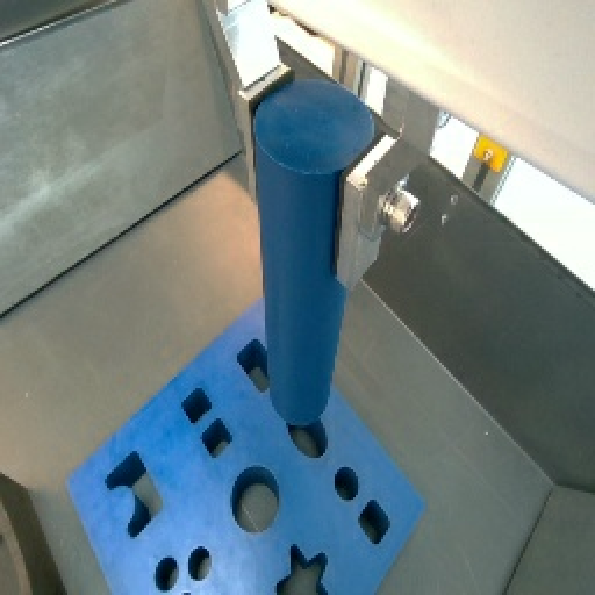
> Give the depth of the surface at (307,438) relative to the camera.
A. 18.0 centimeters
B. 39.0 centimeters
B
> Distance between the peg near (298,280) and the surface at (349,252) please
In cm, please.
2.3 centimeters
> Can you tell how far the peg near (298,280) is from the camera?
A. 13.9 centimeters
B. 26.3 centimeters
A
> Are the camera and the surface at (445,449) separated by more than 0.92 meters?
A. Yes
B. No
B
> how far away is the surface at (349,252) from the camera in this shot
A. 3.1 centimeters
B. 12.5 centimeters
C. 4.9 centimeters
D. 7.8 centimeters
B
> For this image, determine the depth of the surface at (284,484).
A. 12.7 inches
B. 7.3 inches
A
